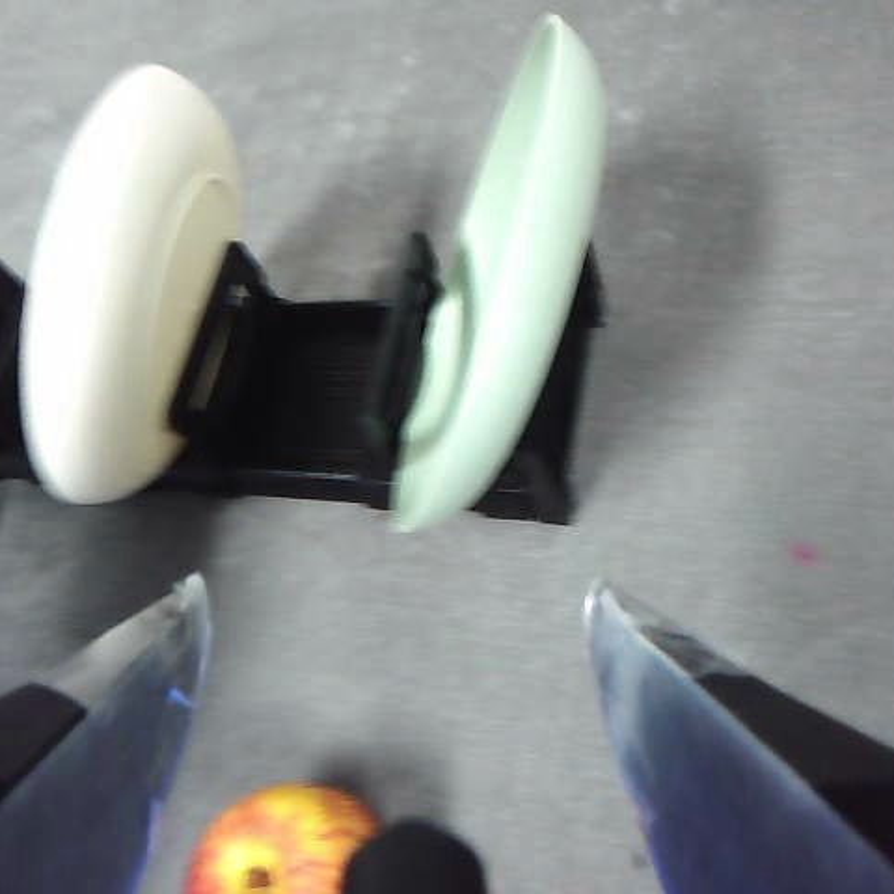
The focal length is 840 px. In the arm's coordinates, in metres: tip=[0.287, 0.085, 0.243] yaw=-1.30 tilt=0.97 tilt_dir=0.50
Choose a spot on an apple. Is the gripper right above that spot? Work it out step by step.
Apple: pixel (278, 839)
Going straight down, the gripper lands at: (584, 826)
Error right in the image: about -0.097 m
Error up in the image: about -0.009 m
Image right, in the arm's axes = (cos(yaw), sin(yaw)) = (cos(-1.30), sin(-1.30)) = (0.267, -0.964)
Image up, in the arm's axes = (-sin(yaw), cos(yaw)) = (0.964, 0.267)
Move = error right * image right + error up * image up = -0.097 * (0.267, -0.964) + (-0.009) * (0.964, 0.267) = (-0.035, 0.091) m
Target = tip + move = (0.287, 0.085) + (-0.035, 0.091) = (0.252, 0.176) m
Distance to move = sqrt((-0.035)^2 + 0.091^2) = 0.097 m
Lined up (within 0.02 m)? 0.097 >= 0.02, so no
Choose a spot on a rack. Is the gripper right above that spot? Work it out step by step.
Rack: pixel (302, 401)
Going straight down, the gripper lands at: (584, 826)
Error right in the image: about -0.125 m
Error up in the image: about 0.212 m
Image right, in the arm's axes = (cos(yaw), sin(yaw)) = (cos(-1.30), sin(-1.30)) = (0.267, -0.964)
Image up, in the arm's axes = (-sin(yaw), cos(yaw)) = (0.964, 0.267)
Move = error right * image right + error up * image up = -0.125 * (0.267, -0.964) + 0.212 * (0.964, 0.267) = (0.171, 0.177) m
Target = tip + move = (0.287, 0.085) + (0.171, 0.177) = (0.458, 0.262) m
Distance to move = sqrt(0.171^2 + 0.177^2) = 0.246 m
Lined up (within 0.02 m)? 0.246 >= 0.02, so no
